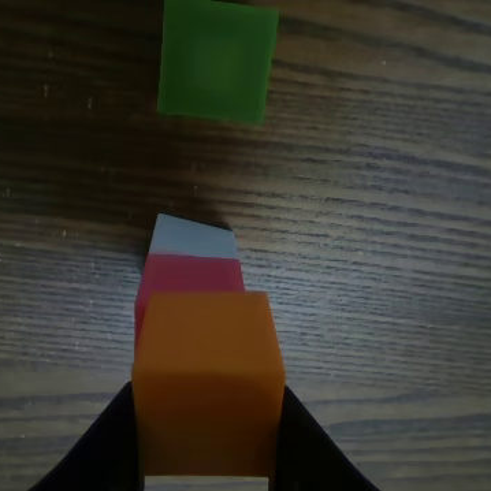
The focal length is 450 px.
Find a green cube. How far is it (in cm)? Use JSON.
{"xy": [216, 58], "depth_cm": 10.2}
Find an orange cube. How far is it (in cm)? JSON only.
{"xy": [207, 383], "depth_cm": 7.7}
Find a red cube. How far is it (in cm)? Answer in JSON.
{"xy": [189, 278], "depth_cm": 11.0}
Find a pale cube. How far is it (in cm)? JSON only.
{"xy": [193, 235], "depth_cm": 13.5}
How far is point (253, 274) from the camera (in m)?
0.153
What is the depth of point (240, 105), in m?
0.105
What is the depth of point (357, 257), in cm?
15.1
